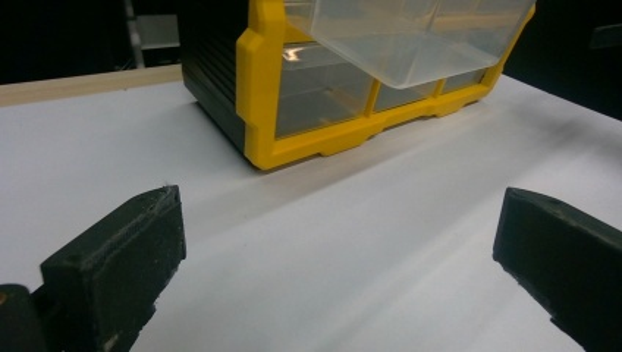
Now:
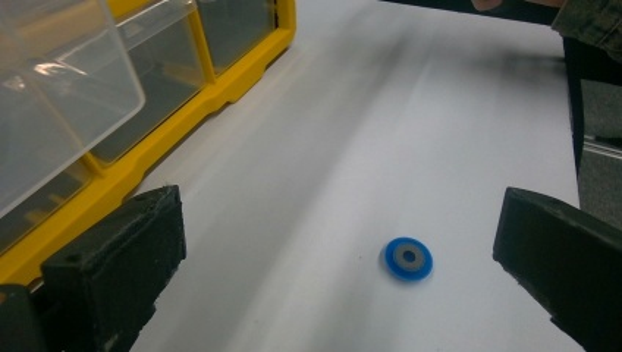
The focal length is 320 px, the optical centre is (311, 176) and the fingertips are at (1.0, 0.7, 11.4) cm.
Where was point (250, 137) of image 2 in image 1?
[449, 140]
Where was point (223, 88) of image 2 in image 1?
[440, 103]
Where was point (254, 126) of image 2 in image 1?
[452, 136]
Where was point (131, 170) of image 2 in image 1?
[382, 121]
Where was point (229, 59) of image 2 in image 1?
[450, 87]
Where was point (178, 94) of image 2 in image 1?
[409, 94]
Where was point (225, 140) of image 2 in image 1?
[431, 135]
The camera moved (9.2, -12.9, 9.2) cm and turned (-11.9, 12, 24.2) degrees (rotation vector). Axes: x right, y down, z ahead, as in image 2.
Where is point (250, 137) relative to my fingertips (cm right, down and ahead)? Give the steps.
Same point in image 1: (449, 140)
Lens distortion: small
Without the rotation = (449, 140) rotated by (11.9, -12, -24.2) degrees = (342, 35)
Parallax in y = 35 - 137 = -102 px
Pixels from centre = 35 - 176 = -141 px
Depth = (focal length * move down - pixels from centre * move ahead) / parallax = (320 * (-12.9) - (-141) * 9.2) / (-102) = (-4128 - (-1297.2)) / (-102) = -2830.8 / (-102) = 27.8 cm
Right of the camera = (x - centre x) * depth / focal length = (250 - 311) * 27.8 / 320 = -5.3 cm
Down from the camera = (y - centre y) * depth / focal length = (137 - 176) * 27.8 / 320 = -3.4 cm
From the fingertips = (right, down, depth) - fingertips = (-5.3, -3.4, 27.8) - (1.0, 0.7, 11.4) = (-6.3, -4.1, 16.4) cm
Between the fingers? no
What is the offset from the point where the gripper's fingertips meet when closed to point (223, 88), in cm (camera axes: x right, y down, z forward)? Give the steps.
Same point in image 1: (440, 103)
Lens distortion: small
Without the rotation = (440, 103) rotated by (11.9, -12, -24.2) degrees = (321, 0)
Parallax in x = 321 - 223 = 98 px
Pixels from centre = 321 - 311 = 10 px
Depth = (focal length * move right - pixels from centre * move ahead) / parallax = (320 * 9.2 - 10 * 9.2) / 98 = (2944 - 92) / 98 = 2852 / 98 = 29.1 cm
Right of the camera = (x - centre x) * depth / focal length = (223 - 311) * 29.1 / 320 = -8.0 cm
Down from the camera = (y - centre y) * depth / focal length = (88 - 176) * 29.1 / 320 = -8.0 cm
From the fingertips = (right, down, depth) - fingertips = (-8.0, -8.0, 29.1) - (1.0, 0.7, 11.4) = (-9.0, -8.7, 17.7) cm
Between the fingers? no
